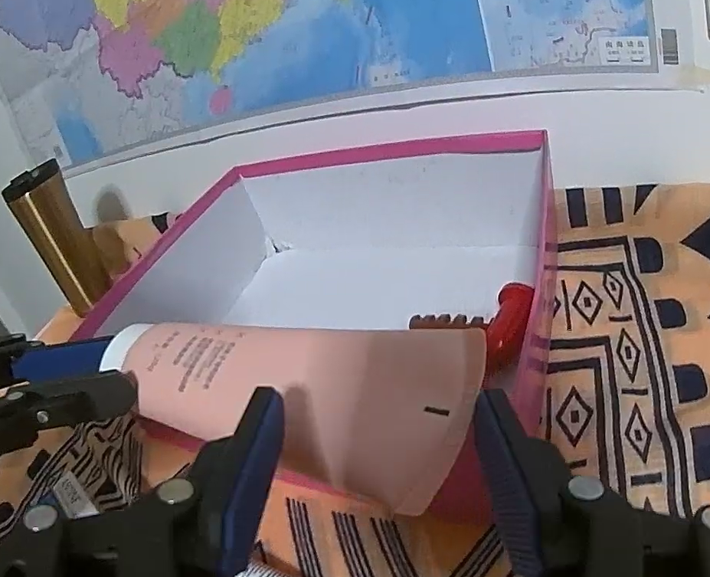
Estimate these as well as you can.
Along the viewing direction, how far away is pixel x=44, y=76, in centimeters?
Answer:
That's 53.4cm.
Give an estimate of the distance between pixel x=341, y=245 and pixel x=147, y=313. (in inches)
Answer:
I'd say 7.6in.
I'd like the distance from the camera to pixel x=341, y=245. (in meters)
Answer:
0.452m.
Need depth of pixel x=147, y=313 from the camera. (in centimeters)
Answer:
About 35.1cm from the camera.
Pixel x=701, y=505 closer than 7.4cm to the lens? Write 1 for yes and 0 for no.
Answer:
0
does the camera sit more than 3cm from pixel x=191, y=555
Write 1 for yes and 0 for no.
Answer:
1
